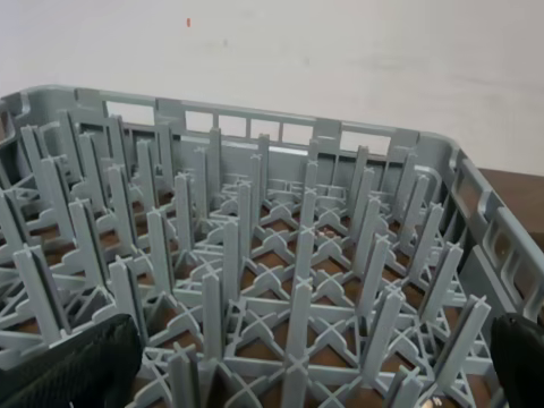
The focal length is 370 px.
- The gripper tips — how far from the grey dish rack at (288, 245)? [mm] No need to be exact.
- 281 millimetres.
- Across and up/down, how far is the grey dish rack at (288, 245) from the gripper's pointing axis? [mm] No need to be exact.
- Left: 24 millimetres; down: 130 millimetres.
